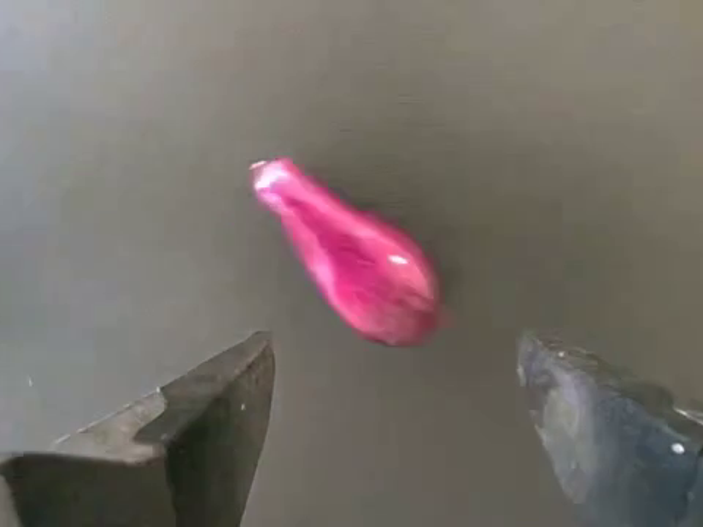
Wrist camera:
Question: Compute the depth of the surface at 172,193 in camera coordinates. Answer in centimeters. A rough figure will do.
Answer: Approximately 14 centimeters.

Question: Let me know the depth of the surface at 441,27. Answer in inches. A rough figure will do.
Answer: Approximately 5 inches.

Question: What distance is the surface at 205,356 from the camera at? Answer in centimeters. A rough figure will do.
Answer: Approximately 16 centimeters.

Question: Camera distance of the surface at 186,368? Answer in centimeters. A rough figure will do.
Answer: Approximately 16 centimeters.

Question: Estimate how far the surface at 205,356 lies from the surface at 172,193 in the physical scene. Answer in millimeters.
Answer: Approximately 55 millimeters.

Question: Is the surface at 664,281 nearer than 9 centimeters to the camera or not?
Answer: Nope.

